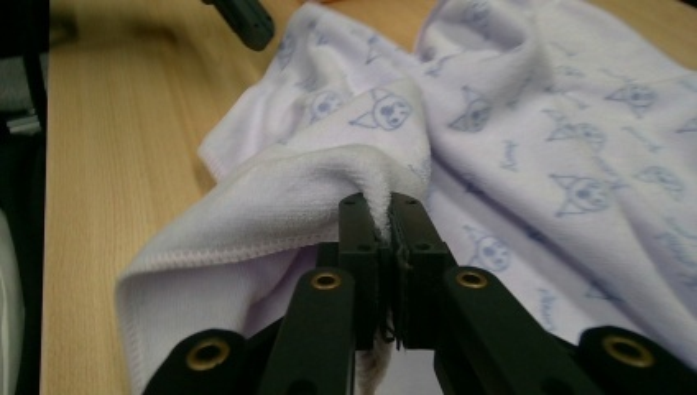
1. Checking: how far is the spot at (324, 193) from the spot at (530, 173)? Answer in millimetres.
142 mm
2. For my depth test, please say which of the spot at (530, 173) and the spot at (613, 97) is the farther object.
the spot at (613, 97)
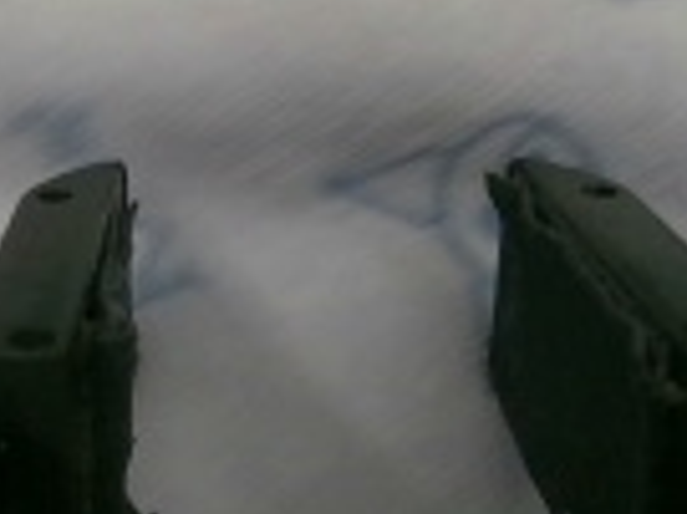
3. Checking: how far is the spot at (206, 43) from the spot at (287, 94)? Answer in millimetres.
12 mm
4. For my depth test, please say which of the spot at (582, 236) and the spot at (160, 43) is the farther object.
the spot at (160, 43)
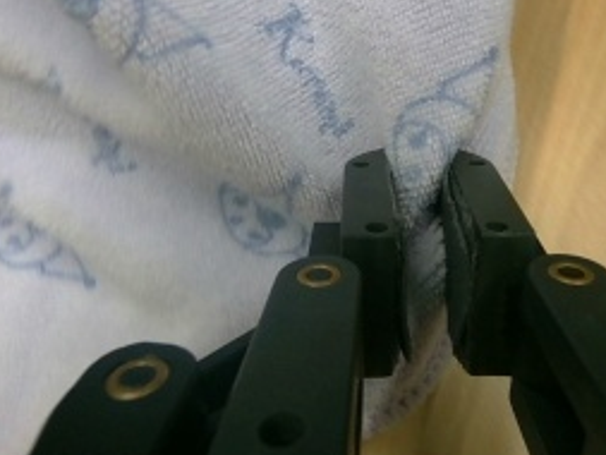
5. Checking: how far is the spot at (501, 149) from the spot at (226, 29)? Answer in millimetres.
62 mm
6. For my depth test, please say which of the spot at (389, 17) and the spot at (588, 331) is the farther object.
the spot at (389, 17)
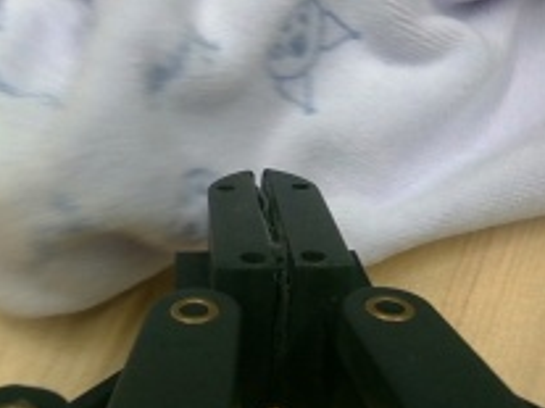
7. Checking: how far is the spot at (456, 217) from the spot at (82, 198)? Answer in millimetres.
85 mm
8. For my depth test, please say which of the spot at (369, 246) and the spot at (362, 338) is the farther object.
the spot at (369, 246)
